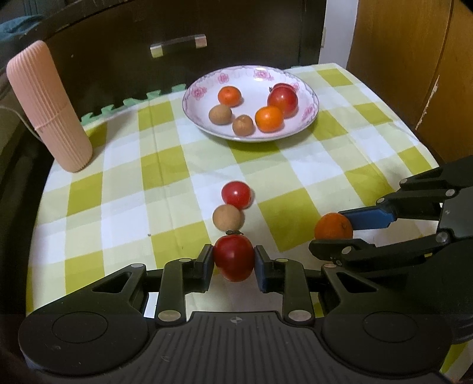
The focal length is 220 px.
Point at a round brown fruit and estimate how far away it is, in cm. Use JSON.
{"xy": [244, 127], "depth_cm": 24.9}
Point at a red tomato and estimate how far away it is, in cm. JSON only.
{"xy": [233, 252], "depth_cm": 14.3}
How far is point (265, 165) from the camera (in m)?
0.250
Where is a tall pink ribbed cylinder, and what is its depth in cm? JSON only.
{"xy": [59, 138], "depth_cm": 19.9}
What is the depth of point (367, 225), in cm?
15.4
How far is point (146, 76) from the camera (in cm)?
31.8
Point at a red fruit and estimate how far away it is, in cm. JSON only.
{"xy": [283, 97], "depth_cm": 25.5}
